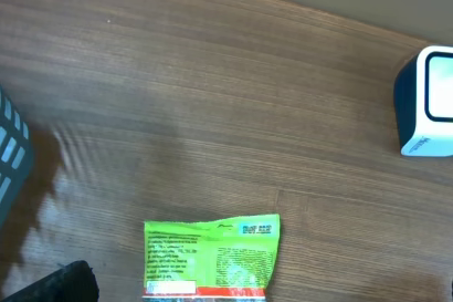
Gripper needs to go left or right to reach the white barcode scanner?

right

Gripper needs to go left or right to reach the green snack bag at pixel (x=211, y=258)?

left

After a 0.2m push forward along its pointing axis, is the end effector still shy of the white barcode scanner?

yes

Along the gripper's forward direction, how far do the fingertips have left to the green snack bag?

around 0.208m

